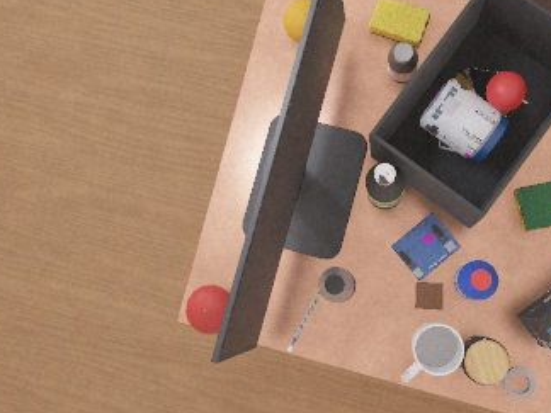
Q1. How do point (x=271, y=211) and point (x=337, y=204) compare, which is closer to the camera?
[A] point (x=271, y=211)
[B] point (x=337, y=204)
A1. [A] point (x=271, y=211)

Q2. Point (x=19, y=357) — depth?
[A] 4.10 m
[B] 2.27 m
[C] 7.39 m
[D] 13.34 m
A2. [B] 2.27 m

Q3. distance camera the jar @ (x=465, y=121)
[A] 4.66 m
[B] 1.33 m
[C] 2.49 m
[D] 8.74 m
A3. [B] 1.33 m

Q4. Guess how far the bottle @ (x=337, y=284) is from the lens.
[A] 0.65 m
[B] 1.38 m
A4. [B] 1.38 m

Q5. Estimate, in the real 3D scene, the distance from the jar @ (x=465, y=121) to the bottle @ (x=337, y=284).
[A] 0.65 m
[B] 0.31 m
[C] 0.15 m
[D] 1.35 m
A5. [B] 0.31 m

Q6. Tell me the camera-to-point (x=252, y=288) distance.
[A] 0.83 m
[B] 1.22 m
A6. [B] 1.22 m

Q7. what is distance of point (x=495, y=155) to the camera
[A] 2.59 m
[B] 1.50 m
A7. [B] 1.50 m

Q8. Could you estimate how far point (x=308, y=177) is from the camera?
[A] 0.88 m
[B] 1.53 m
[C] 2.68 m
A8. [B] 1.53 m

